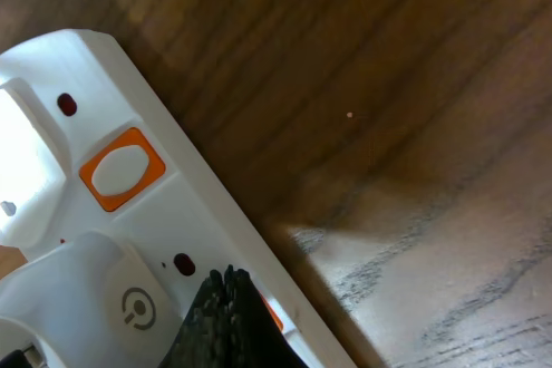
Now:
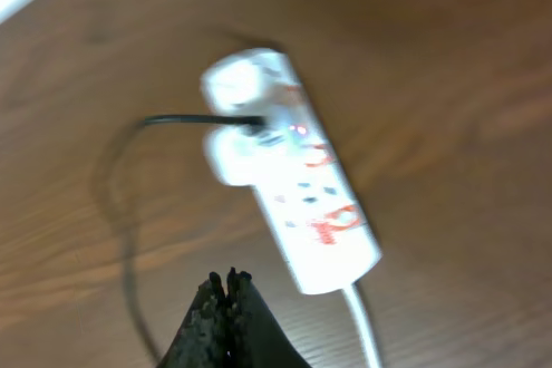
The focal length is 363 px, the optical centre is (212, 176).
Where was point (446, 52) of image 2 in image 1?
out of view
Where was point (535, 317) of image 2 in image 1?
out of view
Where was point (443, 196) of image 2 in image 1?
out of view
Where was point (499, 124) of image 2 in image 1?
out of view
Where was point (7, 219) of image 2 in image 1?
out of view
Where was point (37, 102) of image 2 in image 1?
out of view
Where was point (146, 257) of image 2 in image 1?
out of view
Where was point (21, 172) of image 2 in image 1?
out of view
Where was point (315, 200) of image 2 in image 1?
out of view
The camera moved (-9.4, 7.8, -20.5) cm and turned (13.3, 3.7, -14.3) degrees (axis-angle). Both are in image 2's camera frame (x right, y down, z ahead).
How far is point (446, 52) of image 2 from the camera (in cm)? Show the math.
In image 1: out of view, so can't triangulate
Depth ≈ 28.3 cm
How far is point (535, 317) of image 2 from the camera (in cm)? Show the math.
In image 1: out of view, so can't triangulate
Depth ≈ 25.8 cm
